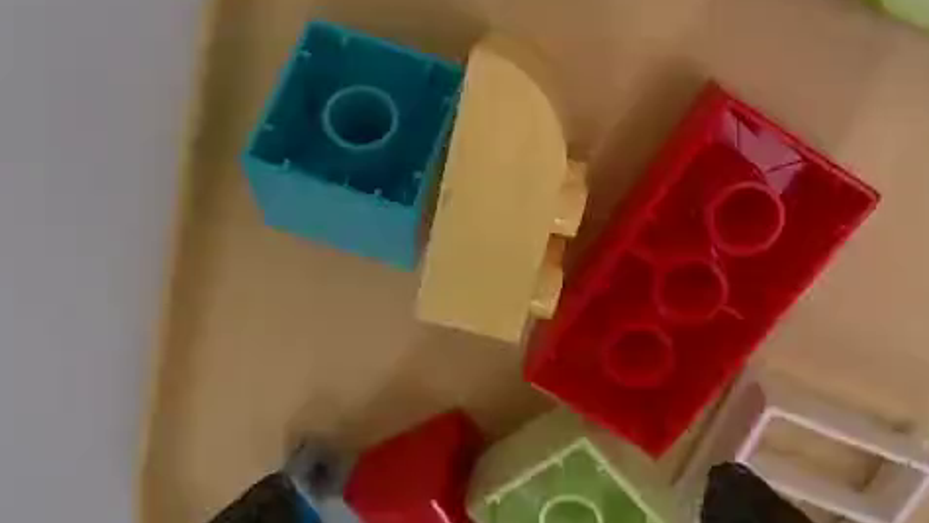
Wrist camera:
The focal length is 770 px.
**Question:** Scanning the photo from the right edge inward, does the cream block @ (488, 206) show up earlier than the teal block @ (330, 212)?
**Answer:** yes

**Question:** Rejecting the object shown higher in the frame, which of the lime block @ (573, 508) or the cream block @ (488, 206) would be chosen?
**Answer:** the lime block

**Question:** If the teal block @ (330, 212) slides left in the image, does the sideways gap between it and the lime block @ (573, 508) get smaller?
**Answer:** no

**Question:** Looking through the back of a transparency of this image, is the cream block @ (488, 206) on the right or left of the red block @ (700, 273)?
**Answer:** right

